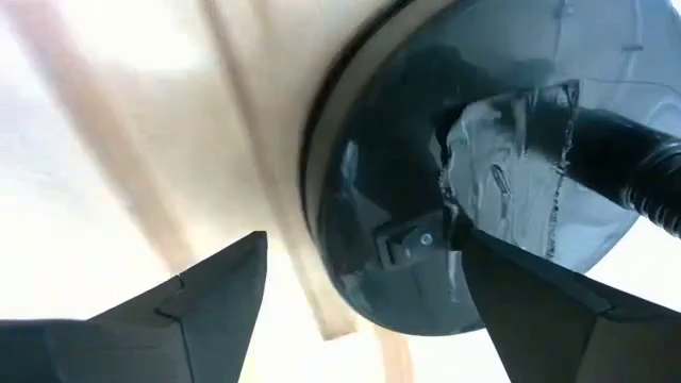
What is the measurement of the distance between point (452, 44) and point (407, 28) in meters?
0.01

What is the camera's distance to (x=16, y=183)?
0.325 ft

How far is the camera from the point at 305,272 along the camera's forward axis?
0.14 m

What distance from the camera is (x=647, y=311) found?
2.33 inches

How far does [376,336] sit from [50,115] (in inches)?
5.99

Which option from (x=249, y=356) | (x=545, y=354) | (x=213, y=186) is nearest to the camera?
(x=545, y=354)

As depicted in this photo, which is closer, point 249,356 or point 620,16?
point 620,16

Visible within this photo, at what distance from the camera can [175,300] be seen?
63 millimetres

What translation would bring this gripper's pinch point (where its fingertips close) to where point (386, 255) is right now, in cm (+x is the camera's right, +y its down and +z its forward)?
(0.5, 0.3, 0.1)

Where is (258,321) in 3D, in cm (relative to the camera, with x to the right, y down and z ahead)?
(-3.4, 5.6, 14.6)

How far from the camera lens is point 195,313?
0.06 meters

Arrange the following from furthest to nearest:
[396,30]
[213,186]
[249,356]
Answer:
[249,356] → [213,186] → [396,30]

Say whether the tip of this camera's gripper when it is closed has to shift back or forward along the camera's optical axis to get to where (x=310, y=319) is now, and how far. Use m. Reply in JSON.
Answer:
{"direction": "forward", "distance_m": 0.042}

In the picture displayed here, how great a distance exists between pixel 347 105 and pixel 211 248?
0.235 ft

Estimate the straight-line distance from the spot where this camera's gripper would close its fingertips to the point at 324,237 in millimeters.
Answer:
16

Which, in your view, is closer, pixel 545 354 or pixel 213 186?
pixel 545 354

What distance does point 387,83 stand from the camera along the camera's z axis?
0.293 ft

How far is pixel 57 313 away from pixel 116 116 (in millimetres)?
80

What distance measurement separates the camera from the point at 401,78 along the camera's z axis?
0.09 m

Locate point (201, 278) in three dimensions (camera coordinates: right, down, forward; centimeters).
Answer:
(-2.9, 1.8, 7.2)

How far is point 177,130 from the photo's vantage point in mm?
101

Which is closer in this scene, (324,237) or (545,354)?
(545,354)

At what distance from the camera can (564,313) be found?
0.215 ft

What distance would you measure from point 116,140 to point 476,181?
0.352 feet

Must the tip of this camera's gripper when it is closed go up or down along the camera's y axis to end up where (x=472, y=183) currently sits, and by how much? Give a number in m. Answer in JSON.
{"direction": "up", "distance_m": 0.020}

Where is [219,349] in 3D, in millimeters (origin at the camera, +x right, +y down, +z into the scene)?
(-25, 34, 73)

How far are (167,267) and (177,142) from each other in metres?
0.05
